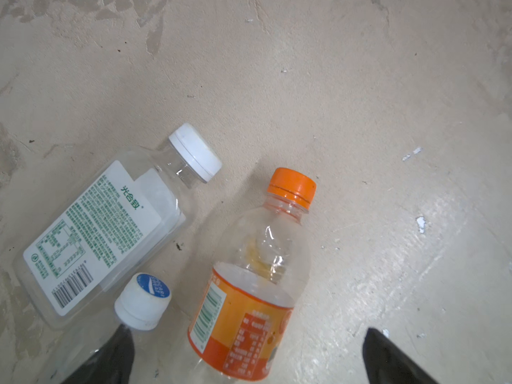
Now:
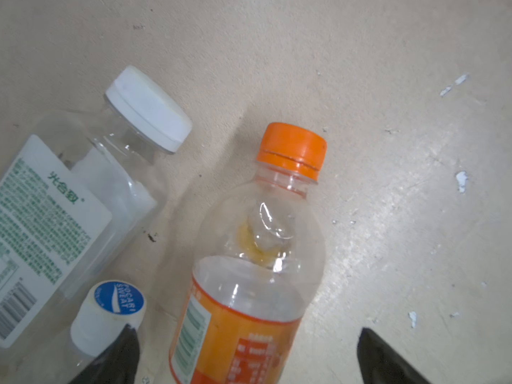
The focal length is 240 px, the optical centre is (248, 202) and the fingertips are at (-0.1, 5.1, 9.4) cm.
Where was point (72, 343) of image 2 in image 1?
[115, 314]
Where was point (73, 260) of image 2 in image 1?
[126, 251]
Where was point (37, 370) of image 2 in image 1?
[83, 334]
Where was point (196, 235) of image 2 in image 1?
[216, 244]
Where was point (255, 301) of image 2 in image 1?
[258, 289]
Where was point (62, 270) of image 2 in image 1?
[117, 258]
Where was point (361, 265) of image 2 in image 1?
[343, 285]
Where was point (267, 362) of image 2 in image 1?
[263, 336]
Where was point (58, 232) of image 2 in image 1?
[119, 229]
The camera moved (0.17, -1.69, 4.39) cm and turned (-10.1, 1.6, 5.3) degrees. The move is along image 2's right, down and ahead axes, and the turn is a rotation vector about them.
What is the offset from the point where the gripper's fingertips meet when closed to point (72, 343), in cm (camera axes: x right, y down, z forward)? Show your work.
In image 1: (115, 314)
Lens distortion: small
Without the rotation = (115, 314) rotated by (10.1, -1.6, -5.3) degrees = (124, 278)
Disparity in y = 278 − 343 = -65 px
Pixels from centre = 278 − 202 = 76 px
Depth = (focal length × move down − pixels from centre × move ahead) ÷ disparity = (240 × (-1.69) − 76 × 4.39) ÷ (-65) = (-405.6 − 333.64) ÷ (-65) = -739.24 ÷ (-65) = 11.4 cm
Right of the camera ≈ -8.3 cm
Down from the camera ≈ 6.3 cm
Offset = (right, down, depth) − fingertips = (-8.3, 6.3, 11.4) − (-0.1, 5.1, 9.4) = (-8.2, 1.2, 2.0) cm
Between the fingers? no
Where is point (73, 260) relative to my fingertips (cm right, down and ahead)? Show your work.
In image 1: (126, 251)
Lens distortion: small
Without the rotation = (126, 251) rotated by (10.1, -1.6, -5.3) degrees = (124, 220)
Disparity in x = 124 − 73 = 51 px
Pixels from centre = 124 − 248 = -124 px
Depth = (focal length × move right − pixels from centre × move ahead) ÷ disparity = (240 × 0.17 − (-124) × 4.39) ÷ 51 = (40.8 − (-544.36)) ÷ 51 = 585.16 ÷ 51 = 11.5 cm
Right of the camera ≈ -8.3 cm
Down from the camera ≈ 2.6 cm
Offset = (right, down, depth) − fingertips = (-8.3, 2.6, 11.5) − (-0.1, 5.1, 9.4) = (-8.2, -2.5, 2.1) cm
Between the fingers? no
